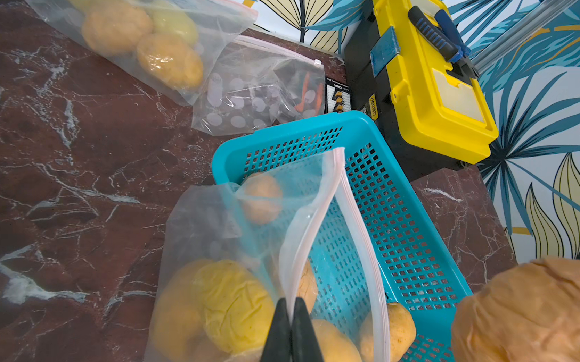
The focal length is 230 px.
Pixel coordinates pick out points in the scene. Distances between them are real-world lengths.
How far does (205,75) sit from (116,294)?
0.297 meters

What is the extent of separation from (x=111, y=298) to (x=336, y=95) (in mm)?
480

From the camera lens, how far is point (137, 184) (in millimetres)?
305

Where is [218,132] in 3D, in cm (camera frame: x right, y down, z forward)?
(-11.4, -7.3, 37.3)

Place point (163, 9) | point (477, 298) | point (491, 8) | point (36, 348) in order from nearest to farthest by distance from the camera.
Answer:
point (477, 298) → point (36, 348) → point (163, 9) → point (491, 8)

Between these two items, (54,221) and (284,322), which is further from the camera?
(54,221)

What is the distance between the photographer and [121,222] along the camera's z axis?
284mm

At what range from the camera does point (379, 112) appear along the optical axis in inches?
16.23

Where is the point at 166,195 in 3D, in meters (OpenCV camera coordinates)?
(-0.166, 0.018, 0.314)

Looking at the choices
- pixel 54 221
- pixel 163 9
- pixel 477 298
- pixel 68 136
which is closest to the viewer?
pixel 477 298

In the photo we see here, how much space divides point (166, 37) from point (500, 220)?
2.845 ft

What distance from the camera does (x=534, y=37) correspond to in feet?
1.926

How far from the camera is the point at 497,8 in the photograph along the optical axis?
560 millimetres

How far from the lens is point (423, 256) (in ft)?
1.151

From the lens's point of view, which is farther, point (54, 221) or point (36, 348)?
point (54, 221)

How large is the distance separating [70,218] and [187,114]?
0.634ft

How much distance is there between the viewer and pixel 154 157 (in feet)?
1.064

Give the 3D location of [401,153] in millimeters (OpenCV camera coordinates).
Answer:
(175, -41, 367)

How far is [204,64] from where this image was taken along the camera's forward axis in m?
0.363

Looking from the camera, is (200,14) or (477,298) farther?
(200,14)

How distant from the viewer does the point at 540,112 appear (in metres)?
0.571

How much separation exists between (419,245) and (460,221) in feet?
0.891

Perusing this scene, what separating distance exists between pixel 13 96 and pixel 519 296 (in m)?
0.534
